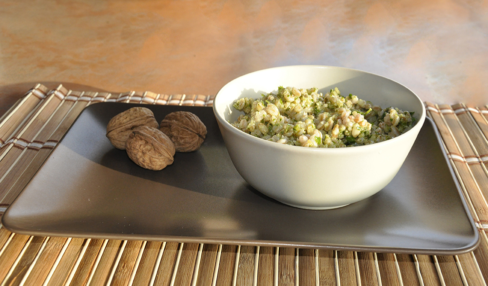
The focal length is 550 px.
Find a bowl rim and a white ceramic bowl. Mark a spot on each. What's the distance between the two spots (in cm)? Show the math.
Bowl rim: at (315, 150), depth ≈ 34.1 cm
White ceramic bowl: at (310, 163), depth ≈ 34.7 cm
Gap in the image plane ≈ 0.8 cm
Depth gap = 34.7 - 34.1 = 0.6 cm
Straight-line distance = √(gap in the image plane² + depth gap²) = √(0.8² + 0.6²) = 1.0 cm
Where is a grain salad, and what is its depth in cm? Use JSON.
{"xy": [319, 119], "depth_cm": 39.6}
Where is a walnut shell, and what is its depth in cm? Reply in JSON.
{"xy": [129, 124], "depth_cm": 45.0}
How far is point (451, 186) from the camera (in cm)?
40.0
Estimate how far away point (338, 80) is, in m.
0.448
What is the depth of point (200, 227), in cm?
36.9
